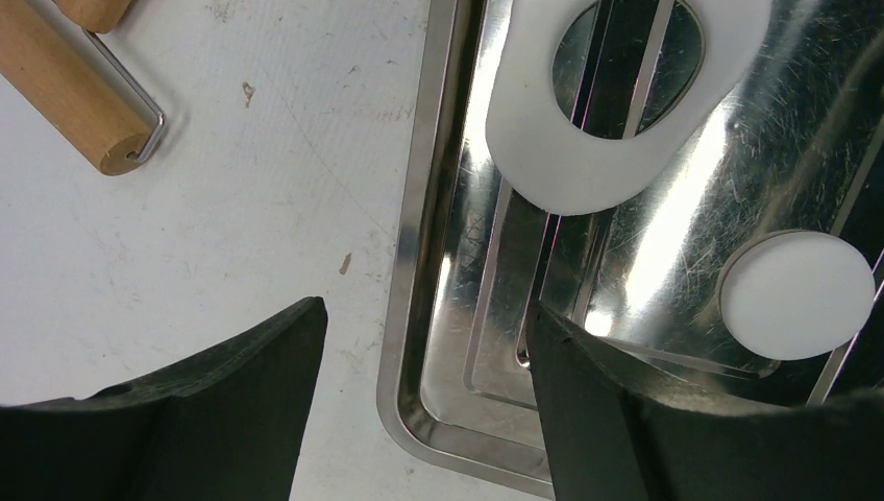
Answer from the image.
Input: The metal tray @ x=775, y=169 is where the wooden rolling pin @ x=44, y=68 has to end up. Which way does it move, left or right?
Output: right
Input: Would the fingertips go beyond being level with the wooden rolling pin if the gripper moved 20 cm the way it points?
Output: yes
